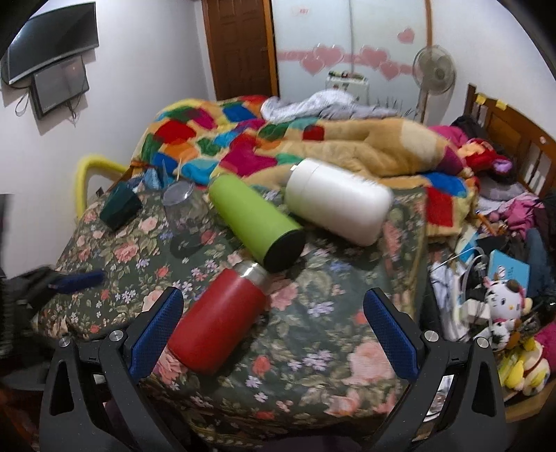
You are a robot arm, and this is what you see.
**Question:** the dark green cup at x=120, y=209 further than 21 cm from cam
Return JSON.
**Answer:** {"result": true}

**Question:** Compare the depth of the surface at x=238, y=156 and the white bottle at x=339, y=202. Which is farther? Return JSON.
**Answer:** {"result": "surface at x=238, y=156"}

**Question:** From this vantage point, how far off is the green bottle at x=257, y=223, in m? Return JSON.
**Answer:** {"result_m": 0.253}

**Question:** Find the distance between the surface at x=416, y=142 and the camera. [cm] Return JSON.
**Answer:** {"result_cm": 48.9}

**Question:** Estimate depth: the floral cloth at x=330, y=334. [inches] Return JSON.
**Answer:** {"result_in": 8.4}

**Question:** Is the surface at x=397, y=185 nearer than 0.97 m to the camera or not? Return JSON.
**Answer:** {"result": true}

